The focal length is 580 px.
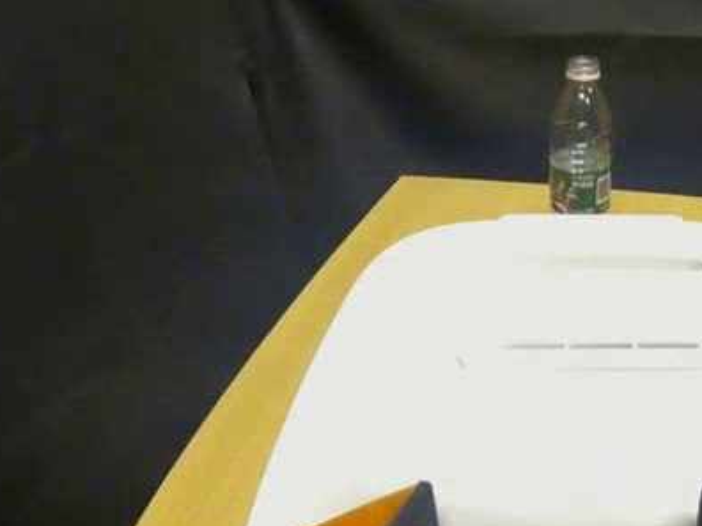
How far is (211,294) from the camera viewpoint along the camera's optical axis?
2.922ft

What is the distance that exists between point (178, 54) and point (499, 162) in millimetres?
510

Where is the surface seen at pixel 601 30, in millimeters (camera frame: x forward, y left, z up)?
(620, -293, 346)

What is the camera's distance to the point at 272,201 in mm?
933

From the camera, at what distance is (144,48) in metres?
0.69

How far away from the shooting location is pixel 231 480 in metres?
0.39

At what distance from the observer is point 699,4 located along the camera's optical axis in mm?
540

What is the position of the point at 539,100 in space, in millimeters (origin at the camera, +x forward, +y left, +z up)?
(716, -244, 256)

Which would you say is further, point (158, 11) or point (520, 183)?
point (520, 183)

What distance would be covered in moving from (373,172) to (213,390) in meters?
0.48

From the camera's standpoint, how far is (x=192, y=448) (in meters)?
0.42

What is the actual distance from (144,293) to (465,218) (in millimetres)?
481

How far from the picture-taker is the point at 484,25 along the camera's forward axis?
2.236ft

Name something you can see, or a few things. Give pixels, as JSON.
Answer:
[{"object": "rice cooker", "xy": [598, 409]}]

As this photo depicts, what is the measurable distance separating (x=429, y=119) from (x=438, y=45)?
0.13 meters

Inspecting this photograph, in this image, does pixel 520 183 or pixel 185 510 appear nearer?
pixel 185 510

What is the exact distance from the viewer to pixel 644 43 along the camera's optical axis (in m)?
0.60
